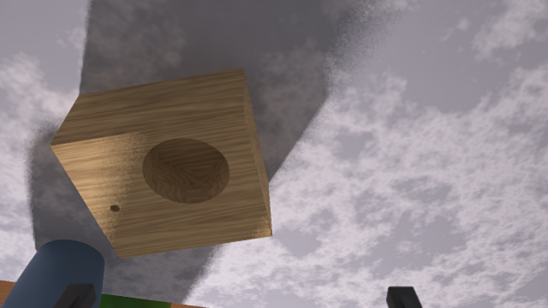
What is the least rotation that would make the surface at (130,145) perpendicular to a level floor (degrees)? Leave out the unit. 90
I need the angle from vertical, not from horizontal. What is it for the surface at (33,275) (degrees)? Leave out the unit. 6
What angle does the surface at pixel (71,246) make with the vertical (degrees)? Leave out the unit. 9
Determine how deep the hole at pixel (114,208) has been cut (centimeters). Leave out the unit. 0.4
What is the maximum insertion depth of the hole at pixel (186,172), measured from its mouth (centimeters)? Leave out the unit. 3.0
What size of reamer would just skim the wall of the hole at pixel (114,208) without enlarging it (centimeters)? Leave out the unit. 0.5
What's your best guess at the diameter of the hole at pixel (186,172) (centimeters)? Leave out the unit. 4.7
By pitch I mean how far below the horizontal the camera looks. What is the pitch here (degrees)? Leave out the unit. 51
